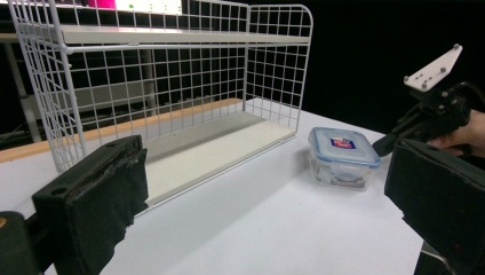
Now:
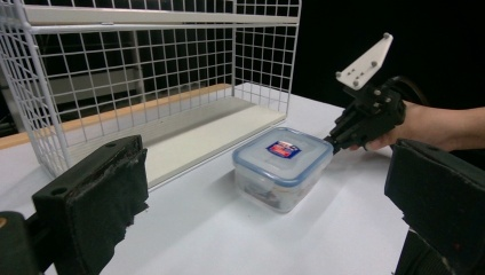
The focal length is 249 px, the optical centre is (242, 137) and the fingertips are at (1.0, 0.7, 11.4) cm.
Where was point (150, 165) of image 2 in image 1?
[162, 178]
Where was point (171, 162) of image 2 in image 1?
[182, 175]
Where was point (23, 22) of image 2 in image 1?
[60, 43]
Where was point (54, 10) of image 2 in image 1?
[87, 33]
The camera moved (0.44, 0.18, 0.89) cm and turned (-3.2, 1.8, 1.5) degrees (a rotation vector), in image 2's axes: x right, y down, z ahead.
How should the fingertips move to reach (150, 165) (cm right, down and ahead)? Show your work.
Same point in image 1: (162, 178)
Lens distortion: small
Corrected for the turn = (162, 178) rotated by (3.2, -1.8, -1.5) degrees = (155, 166)
Parallax in x = 155 − 150 = 5 px, too small to triangulate
Depth by eye ≈ 33.5 cm
Right of the camera = (x − centre x) × depth / focal length = (150 − 242) × 33.5 / 249 = -12.4 cm
Down from the camera = (y − centre y) × depth / focal length = (165 − 137) × 33.5 / 249 = 3.8 cm
From the fingertips = (right, down, depth) − fingertips = (-12.4, 3.8, 33.5) − (1.0, 0.7, 11.4) = (-13.4, 3.1, 22.1) cm
Would closing now pinch that exact spot? no
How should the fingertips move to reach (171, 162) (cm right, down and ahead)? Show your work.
Same point in image 1: (182, 175)
Lens distortion: small
Corrected for the turn = (182, 175) rotated by (3.2, -1.8, -1.5) degrees = (175, 163)
Parallax in x = 175 − 171 = 4 px, too small to triangulate
Depth by eye ≈ 34.6 cm
Right of the camera ≈ -10.0 cm
Down from the camera ≈ 3.4 cm
From the fingertips = (right, down, depth) − fingertips = (-10.0, 3.4, 34.6) − (1.0, 0.7, 11.4) = (-11.0, 2.7, 23.2) cm
Would closing now pinch that exact spot? no
